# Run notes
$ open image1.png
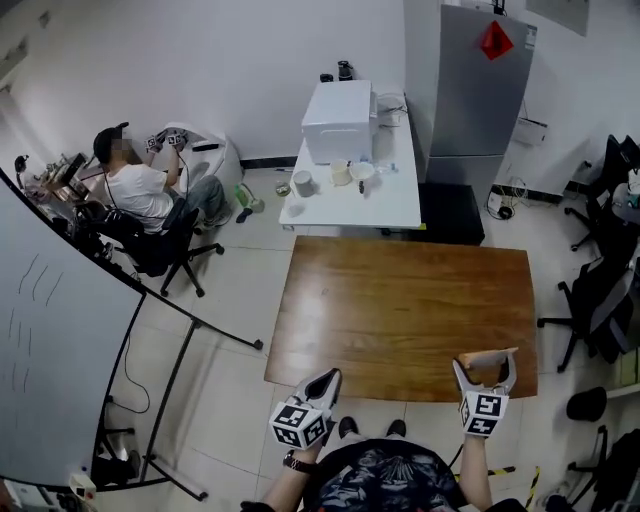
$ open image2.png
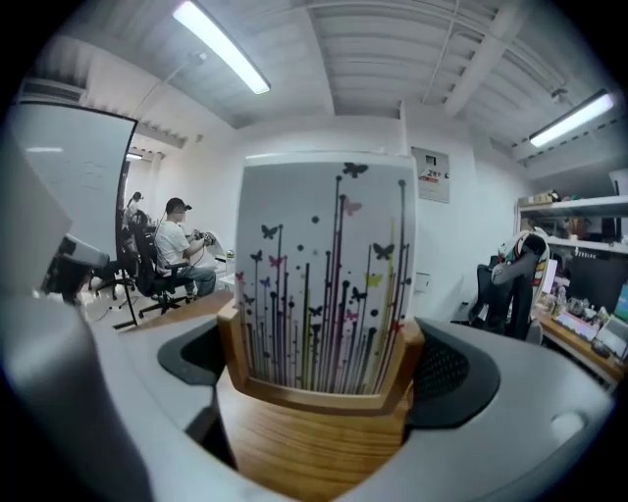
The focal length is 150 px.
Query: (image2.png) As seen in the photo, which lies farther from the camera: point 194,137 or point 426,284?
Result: Point 194,137
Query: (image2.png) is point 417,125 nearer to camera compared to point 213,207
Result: Yes
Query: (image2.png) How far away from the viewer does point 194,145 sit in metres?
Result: Approximately 2.32 m
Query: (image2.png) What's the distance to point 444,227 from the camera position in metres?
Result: Approximately 1.34 m
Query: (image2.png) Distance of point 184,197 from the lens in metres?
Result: Approximately 2.45 m
